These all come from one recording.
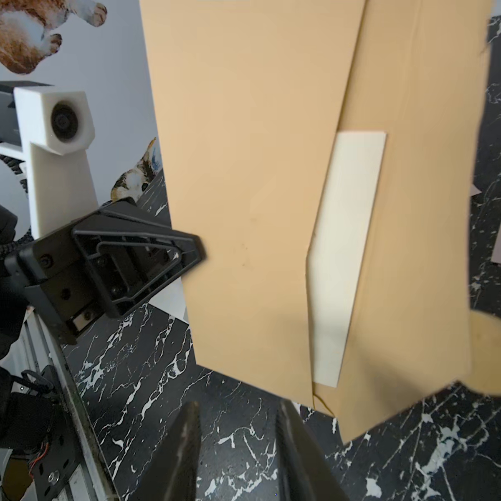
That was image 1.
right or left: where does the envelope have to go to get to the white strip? right
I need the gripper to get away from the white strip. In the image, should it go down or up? down
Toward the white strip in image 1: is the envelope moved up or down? down
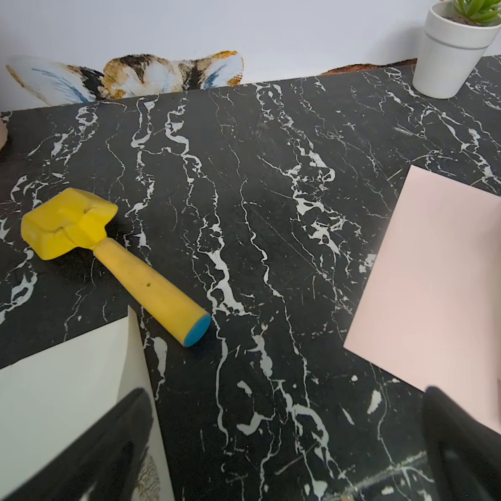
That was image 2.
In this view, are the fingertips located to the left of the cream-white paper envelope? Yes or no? no
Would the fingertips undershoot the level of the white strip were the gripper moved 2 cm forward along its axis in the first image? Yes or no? yes
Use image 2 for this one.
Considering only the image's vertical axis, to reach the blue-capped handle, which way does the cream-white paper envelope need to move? up
